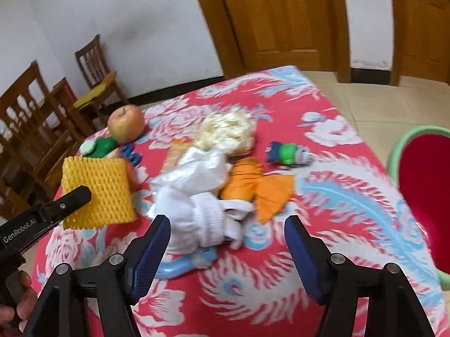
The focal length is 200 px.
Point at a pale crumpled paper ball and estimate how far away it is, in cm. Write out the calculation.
Pixel: (227, 129)
Opposite edges: (199, 122), (254, 137)
Span in the image = √((254 - 199)² + (137 - 122)²) = 57 px
True span ≈ 6.7 cm
Distance from the camera = focal length · true span / span in the image = 200 · 6.7 / 57 = 23.5 cm
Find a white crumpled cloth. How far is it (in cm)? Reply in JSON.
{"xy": [200, 203], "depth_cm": 13.8}
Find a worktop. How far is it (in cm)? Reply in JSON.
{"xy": [299, 318], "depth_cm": 11.1}
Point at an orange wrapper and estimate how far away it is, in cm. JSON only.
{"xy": [256, 187], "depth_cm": 18.6}
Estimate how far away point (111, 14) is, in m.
1.172
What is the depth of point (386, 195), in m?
0.149
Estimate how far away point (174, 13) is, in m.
1.161
